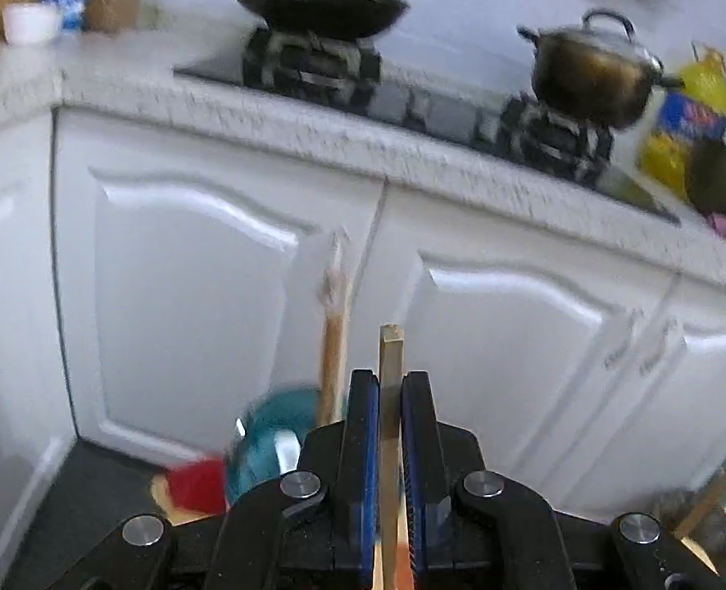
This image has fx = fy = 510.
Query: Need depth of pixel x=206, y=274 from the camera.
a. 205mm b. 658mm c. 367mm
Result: b.
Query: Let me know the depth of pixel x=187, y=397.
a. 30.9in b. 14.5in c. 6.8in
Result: a.
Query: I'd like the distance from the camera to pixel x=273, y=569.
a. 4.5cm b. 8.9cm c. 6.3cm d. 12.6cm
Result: c.
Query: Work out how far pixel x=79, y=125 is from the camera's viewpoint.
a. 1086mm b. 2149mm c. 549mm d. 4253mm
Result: c.
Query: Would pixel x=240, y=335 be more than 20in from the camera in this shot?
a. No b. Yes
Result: b.
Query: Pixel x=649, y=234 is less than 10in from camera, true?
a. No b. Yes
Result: a.
